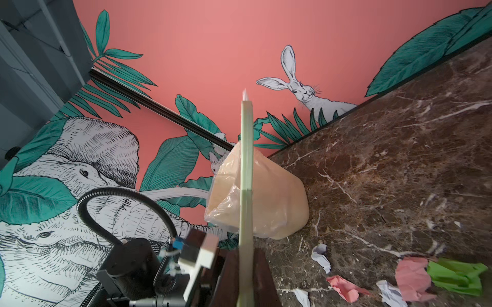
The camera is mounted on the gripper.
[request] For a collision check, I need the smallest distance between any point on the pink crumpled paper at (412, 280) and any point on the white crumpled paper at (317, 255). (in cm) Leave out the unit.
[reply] 14.2
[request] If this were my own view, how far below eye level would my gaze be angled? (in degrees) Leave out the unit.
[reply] 17
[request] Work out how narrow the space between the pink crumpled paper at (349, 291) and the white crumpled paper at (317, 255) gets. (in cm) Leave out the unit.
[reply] 1.8
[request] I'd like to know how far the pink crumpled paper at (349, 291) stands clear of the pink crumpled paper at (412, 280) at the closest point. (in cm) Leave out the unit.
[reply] 6.2
